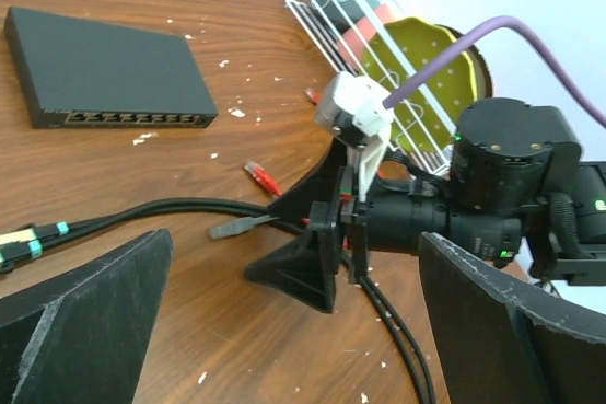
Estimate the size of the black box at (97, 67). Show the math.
Actual size ≈ 15.8 cm
Edge pixels: (16, 67), (197, 67)
Size in the image = 197 - 16 = 181 px
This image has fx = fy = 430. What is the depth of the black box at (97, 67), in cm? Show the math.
Distance from the camera = focal length * actual size / size in the image = 430 * 15.8 / 181 = 37.5 cm
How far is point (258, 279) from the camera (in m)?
0.346
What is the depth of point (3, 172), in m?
0.287
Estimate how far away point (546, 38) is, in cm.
75.5
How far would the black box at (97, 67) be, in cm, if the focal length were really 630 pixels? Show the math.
Distance from the camera = focal length * actual size / size in the image = 630 * 15.8 / 181 = 55.0 cm
